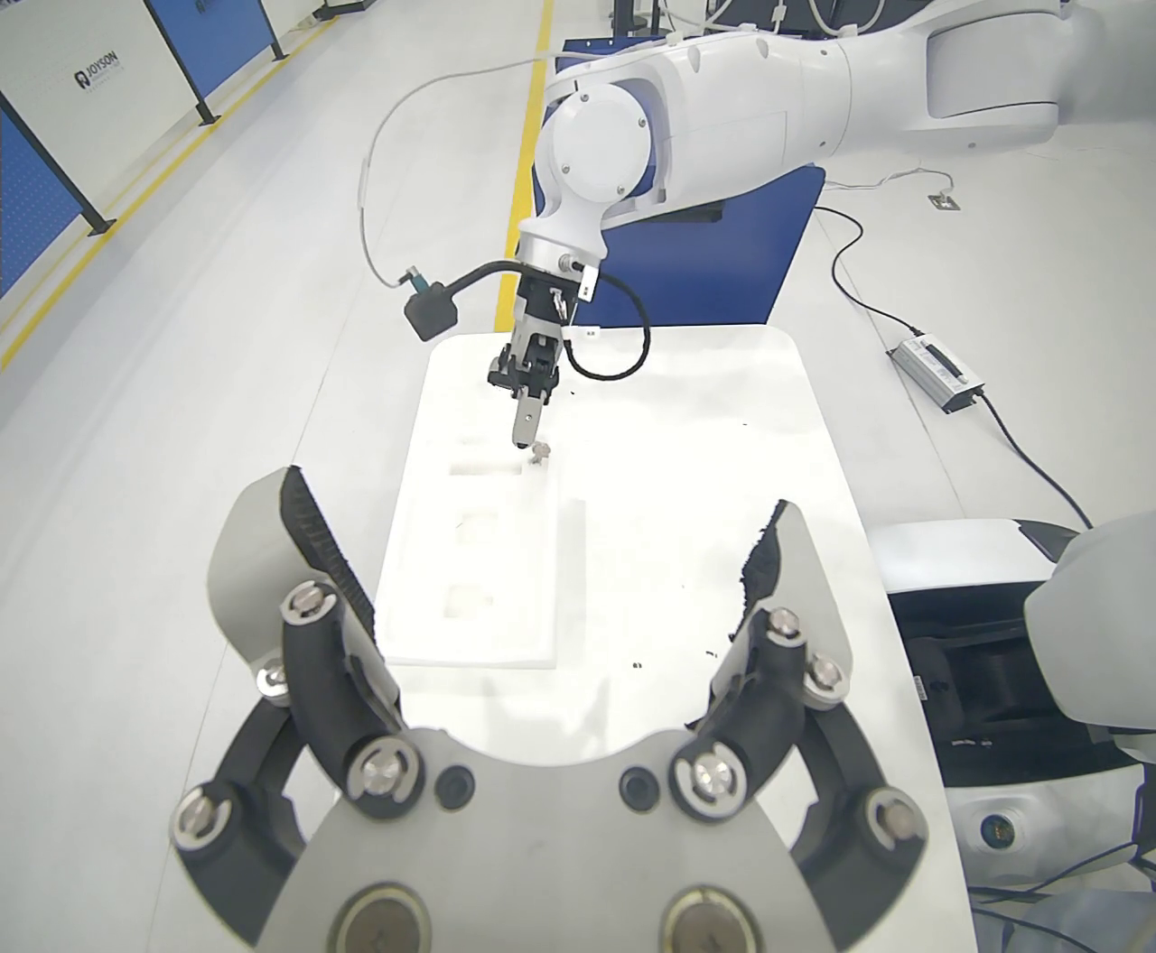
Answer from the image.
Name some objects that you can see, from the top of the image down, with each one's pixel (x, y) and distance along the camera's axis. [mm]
1. blue panel: [728, 262]; 682 mm
2. silver power adapter: [943, 376]; 1306 mm
3. white foam tray: [469, 578]; 491 mm

